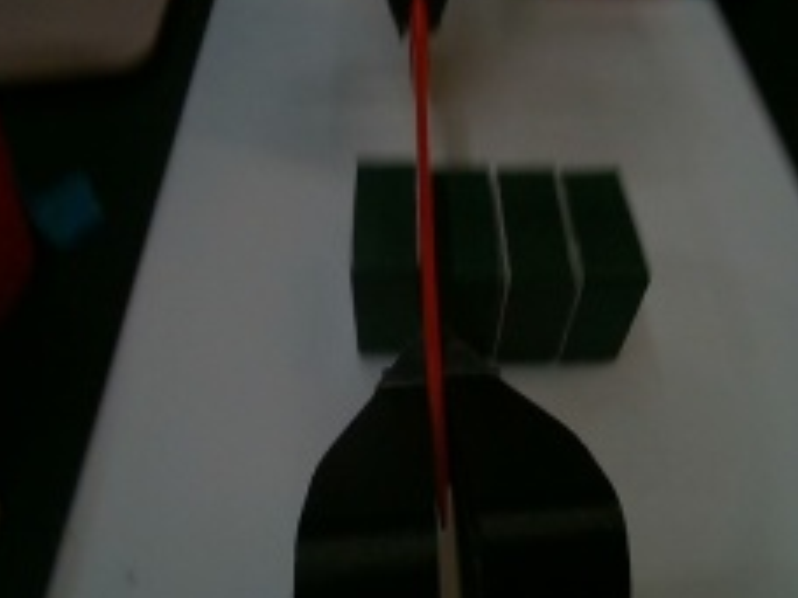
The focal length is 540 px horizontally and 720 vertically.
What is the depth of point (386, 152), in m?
0.24
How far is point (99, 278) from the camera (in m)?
0.20
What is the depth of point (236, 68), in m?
0.26
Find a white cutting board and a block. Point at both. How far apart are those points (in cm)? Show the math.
White cutting board: pixel (726, 428), depth: about 17.7 cm
Block: pixel (614, 271), depth: about 15.8 cm
Offset in the image plane: about 5.9 cm
Depth offset = 17.7 - 15.8 = 1.9 cm
Total distance = sqrt(offset in the image plane^2 + depth offset^2) = sqrt(5.9^2 + 1.9^2) = 6.2 cm
